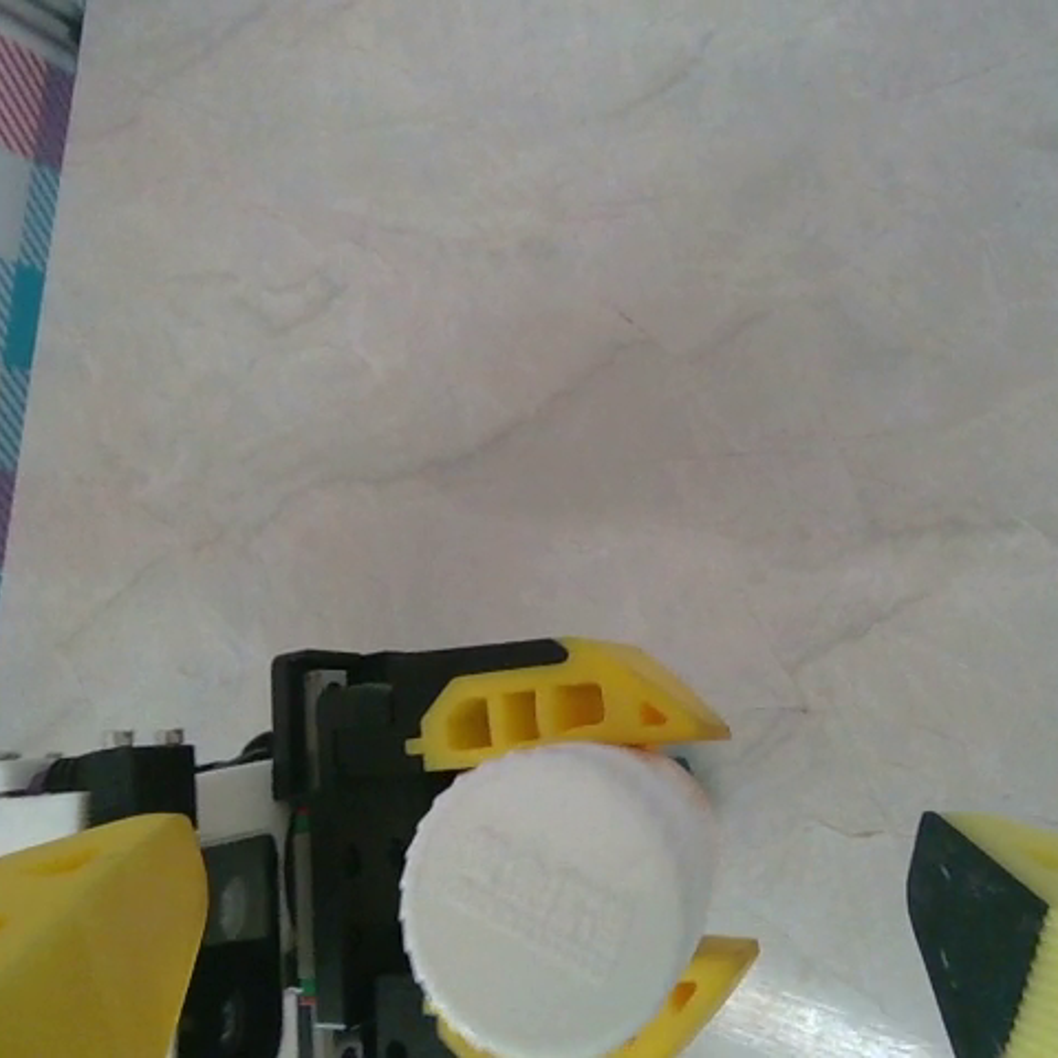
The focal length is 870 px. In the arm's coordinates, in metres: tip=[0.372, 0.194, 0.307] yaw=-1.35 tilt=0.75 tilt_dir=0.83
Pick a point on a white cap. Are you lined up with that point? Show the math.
White cap: pixel (560, 869)
Spot straight below the gripper: (645, 817)
Offset right in the image ≈ -0.010 m
Offset up in the image ≈ -0.007 m
Image right, in the arm's axes = (cos(yaw), sin(yaw)) = (cos(-1.35), sin(-1.35)) = (0.219, -0.976)
Image up, in the arm's axes = (-sin(yaw), cos(yaw)) = (0.976, 0.219)
Move = offset right × image right + offset up × image up = -0.010 × (0.219, -0.976) + (-0.007) × (0.976, 0.219) = (-0.009, 0.008) m
New position = tip + move = (0.372, 0.194) + (-0.009, 0.008) = (0.363, 0.202) m
Length of the move = √((-0.009)² + 0.008²) = 0.012 m
Lined up (within 0.02 m)? 0.012 < 0.02, so yes
